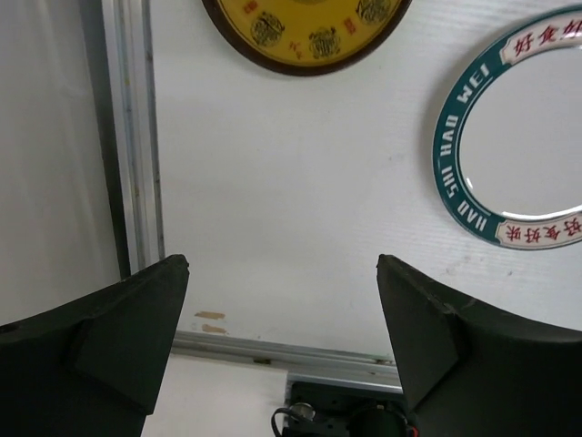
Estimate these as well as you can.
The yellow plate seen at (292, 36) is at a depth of 25.4 centimeters.
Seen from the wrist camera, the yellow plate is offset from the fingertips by 0.6 centimeters right.
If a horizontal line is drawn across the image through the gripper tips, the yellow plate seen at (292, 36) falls above it.
